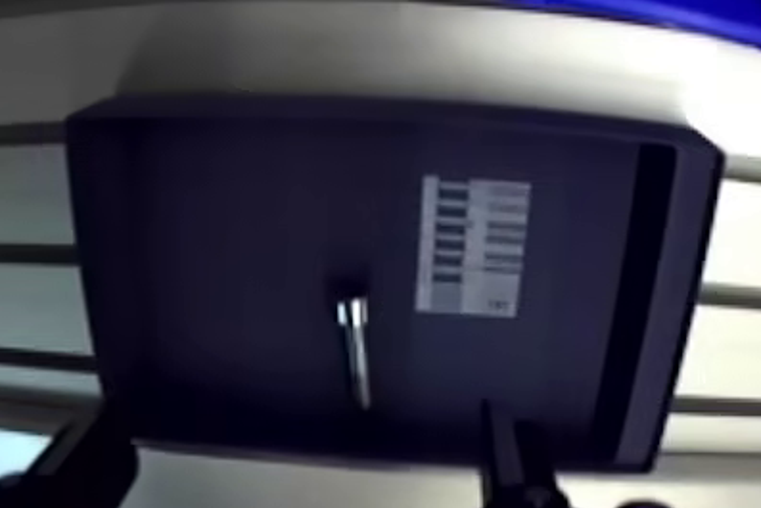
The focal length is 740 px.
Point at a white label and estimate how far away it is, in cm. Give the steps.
Location: (474, 223)
Opposite edges: (419, 242), (524, 250)
Apparent span = √((524 − 419)² + (250 − 242)²) = 105 px
Actual span ≈ 3.6 cm
Distance from the camera = focal length × actual span / apparent span = 740 × 3.6 / 105 = 25.4 cm
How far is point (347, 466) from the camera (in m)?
0.279
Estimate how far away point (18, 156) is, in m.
0.245
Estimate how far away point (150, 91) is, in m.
0.234
